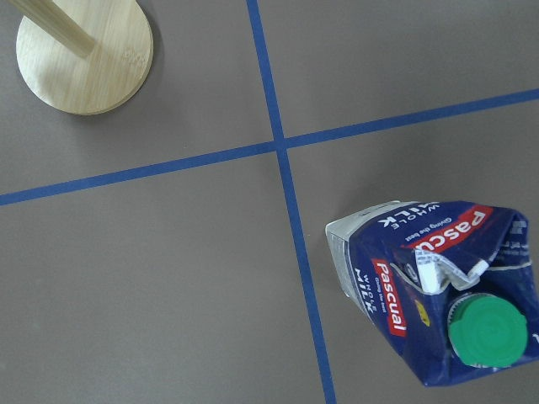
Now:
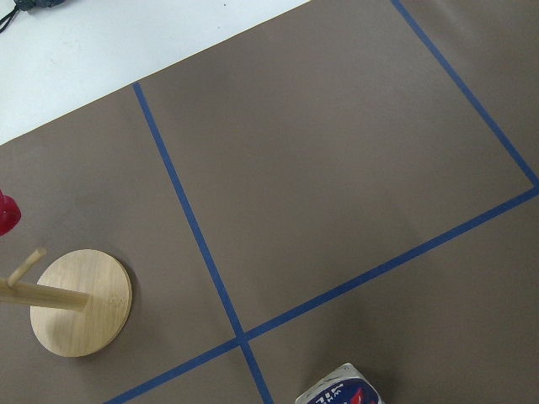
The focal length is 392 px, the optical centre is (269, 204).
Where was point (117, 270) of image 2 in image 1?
[138, 18]
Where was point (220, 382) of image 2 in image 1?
[243, 186]
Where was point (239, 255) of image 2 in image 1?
[300, 43]
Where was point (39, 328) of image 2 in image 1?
[26, 66]
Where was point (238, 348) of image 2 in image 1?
[274, 153]
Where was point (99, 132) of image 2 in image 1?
out of view
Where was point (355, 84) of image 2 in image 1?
out of view
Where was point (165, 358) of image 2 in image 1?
[182, 143]
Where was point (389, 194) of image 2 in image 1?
[512, 17]
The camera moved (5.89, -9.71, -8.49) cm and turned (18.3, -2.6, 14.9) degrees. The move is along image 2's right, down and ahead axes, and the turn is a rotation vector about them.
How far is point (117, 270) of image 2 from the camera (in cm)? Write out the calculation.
Match in image 1: (138, 18)
Lens distortion: small
Without the rotation = (138, 18) rotated by (-18.3, 2.6, -14.9) degrees = (143, 189)
Parallax in y = 189 - 270 = -81 px
Pixels from centre = 189 - 204 = -15 px
Depth = (focal length · move down - pixels from centre · move ahead) / parallax = (392 · (-9.71) - (-15) · (-8.49)) / (-81) = (-3806.32 - 127.35) / (-81) = -3933.67 / (-81) = 48.6 cm
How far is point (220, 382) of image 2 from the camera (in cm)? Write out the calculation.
Match in image 1: (243, 186)
Lens distortion: small
Without the rotation = (243, 186) rotated by (-18.3, 2.6, -14.9) degrees = (273, 318)
Parallax in y = 318 - 382 = -64 px
Pixels from centre = 318 - 204 = 114 px
Depth = (focal length · move down - pixels from centre · move ahead) / parallax = (392 · (-9.71) - 114 · (-8.49)) / (-64) = (-3806.32 - (-967.86)) / (-64) = -2838.46 / (-64) = 44.4 cm
